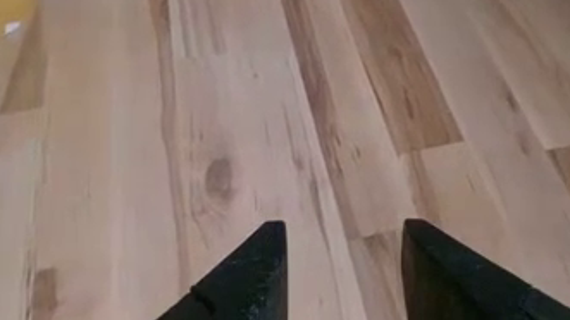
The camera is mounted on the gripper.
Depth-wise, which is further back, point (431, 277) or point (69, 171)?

point (69, 171)

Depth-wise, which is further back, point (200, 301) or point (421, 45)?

point (421, 45)

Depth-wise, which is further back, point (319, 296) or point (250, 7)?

point (250, 7)

